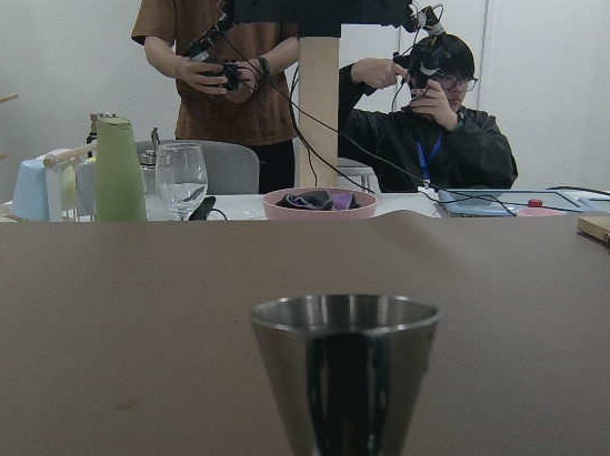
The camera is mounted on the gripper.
Input: Pick the nearer of the spot at pixel column 330, row 174 and the spot at pixel column 281, row 452.
Output: the spot at pixel column 281, row 452
Input: 2 ft: is the spot at pixel column 428, row 173 farther than that from the camera? Return a boolean.
Output: true
Input: Quick check: how far is the spot at pixel column 330, row 174 from the spot at pixel column 91, row 63?
Output: 5.4 ft
